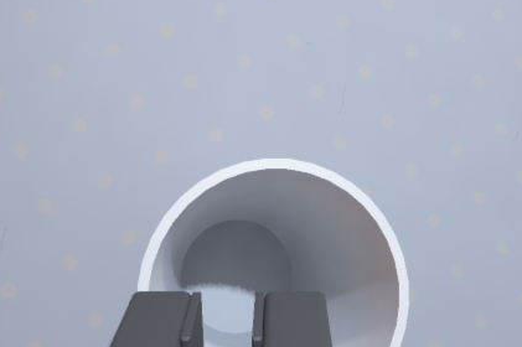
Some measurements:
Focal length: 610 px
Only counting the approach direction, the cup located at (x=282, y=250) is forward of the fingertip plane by 14.5cm.
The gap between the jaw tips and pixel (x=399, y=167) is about 19.0cm.
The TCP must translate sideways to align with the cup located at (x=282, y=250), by 1.1cm right.
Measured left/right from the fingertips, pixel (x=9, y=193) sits 10.6cm left.
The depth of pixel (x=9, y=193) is 26.1cm.
